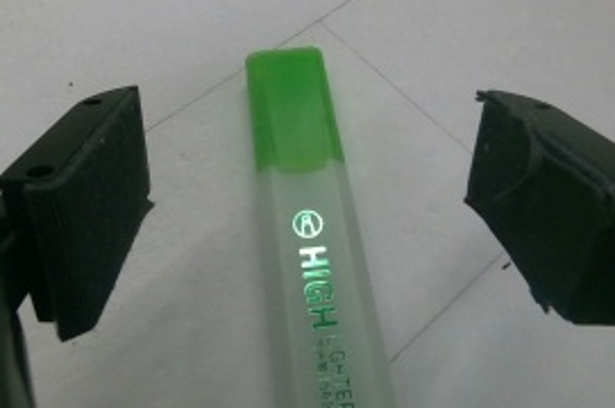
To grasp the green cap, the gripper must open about 0.02 metres.
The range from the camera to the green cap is 0.14 metres.
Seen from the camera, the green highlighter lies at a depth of 0.10 metres.
